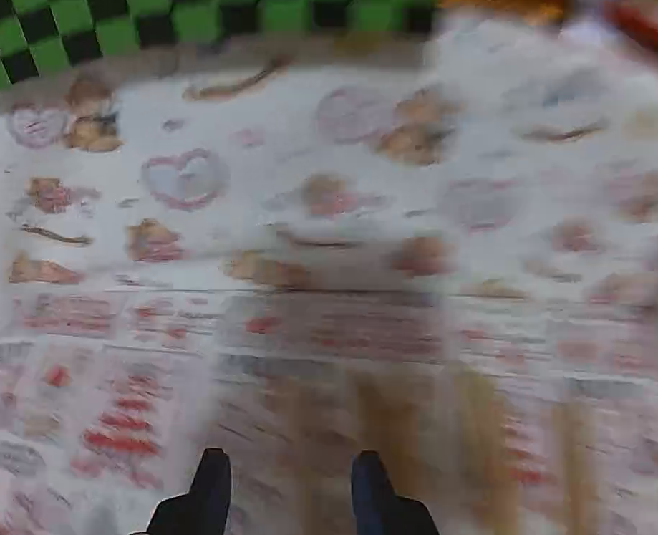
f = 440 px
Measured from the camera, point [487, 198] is 0.194m away.
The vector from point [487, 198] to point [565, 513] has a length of 0.145m.
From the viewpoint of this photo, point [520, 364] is 0.208m away.
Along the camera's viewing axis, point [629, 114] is 0.153m out.
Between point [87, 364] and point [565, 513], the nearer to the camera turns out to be point [565, 513].
